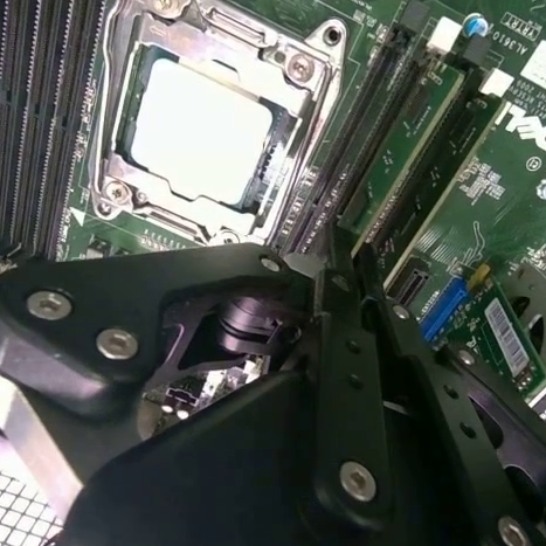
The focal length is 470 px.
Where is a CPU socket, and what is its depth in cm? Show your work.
Position in the image: (211, 123)
Edges: (106, 105), (319, 140)
Span in pixels = √((319 - 106)² + (140 - 105)²) = 216 px
True span ≈ 7.6 cm
Distance = focal length × true span / span in pixels = 470 × 7.6 / 216 = 16.5 cm
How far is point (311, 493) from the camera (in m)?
0.062
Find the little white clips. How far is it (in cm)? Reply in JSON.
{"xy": [497, 83], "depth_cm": 13.3}
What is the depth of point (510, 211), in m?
0.173
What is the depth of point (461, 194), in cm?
17.1
